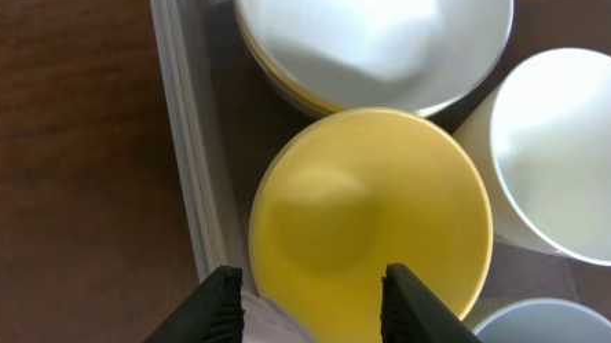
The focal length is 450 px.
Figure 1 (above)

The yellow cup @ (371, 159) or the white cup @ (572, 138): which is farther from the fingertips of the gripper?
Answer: the white cup
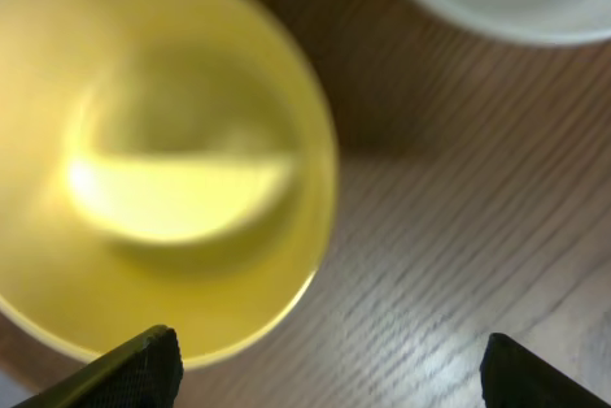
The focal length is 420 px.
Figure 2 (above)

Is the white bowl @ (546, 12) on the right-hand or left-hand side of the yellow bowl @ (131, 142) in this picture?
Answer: right
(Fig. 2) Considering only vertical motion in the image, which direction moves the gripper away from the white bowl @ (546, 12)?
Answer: down
